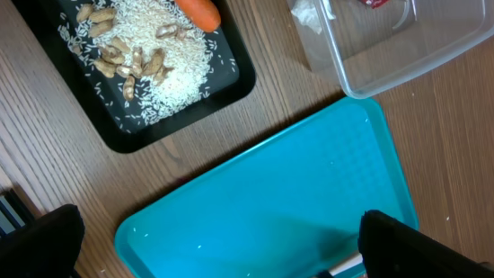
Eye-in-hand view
**The gripper should point straight at the carrot. How far must it move in each in-plane direction? Answer in cm. Round it. Digits only. Count right and down as positive.**
(-3, -4)

**Along the gripper's pointing direction, how far is the fingertip plane from the carrot? Answer in cm. Round it. Digits only.**
26

**Would you need to slide right to line up with the teal tray @ <260, 220>?**
yep

**need to line the fingers up with the black tray @ <127, 135>, which way, left or right?**
left

